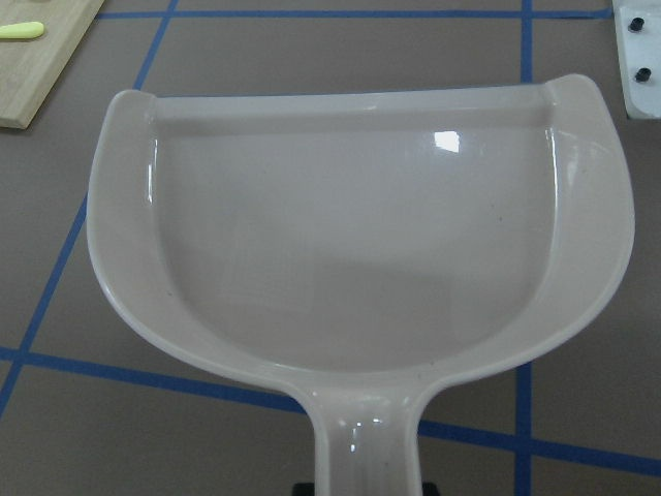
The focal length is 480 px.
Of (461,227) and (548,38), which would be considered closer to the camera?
(461,227)

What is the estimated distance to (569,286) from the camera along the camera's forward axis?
0.625 feet

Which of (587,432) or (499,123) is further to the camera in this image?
(587,432)

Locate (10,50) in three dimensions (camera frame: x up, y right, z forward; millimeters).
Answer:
(234, -373, 555)

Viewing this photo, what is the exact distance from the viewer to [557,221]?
0.22 metres

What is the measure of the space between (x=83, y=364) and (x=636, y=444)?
408 millimetres

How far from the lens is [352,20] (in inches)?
20.01

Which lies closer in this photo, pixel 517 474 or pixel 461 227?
pixel 461 227

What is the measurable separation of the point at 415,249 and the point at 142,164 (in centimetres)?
13.9

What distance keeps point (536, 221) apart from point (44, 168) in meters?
0.47

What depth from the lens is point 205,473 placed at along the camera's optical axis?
1.119 ft

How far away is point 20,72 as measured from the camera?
1.753 feet

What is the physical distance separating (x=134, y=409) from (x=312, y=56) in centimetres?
37.1

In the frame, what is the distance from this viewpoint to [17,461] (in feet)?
1.20

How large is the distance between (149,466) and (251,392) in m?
0.09

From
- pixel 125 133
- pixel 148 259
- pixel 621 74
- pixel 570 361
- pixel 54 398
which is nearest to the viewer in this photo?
pixel 148 259

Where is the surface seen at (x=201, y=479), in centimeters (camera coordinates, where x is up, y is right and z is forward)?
(-16.2, -9.1, 34.0)

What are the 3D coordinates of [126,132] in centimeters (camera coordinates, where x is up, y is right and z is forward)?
(5.7, -9.9, 23.2)

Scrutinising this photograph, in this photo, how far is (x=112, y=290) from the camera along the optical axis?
0.565ft

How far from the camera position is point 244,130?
25.0cm

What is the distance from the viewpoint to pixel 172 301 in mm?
205

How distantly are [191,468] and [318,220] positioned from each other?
0.23m

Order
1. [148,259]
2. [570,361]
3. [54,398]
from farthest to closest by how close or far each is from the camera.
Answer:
[54,398], [570,361], [148,259]
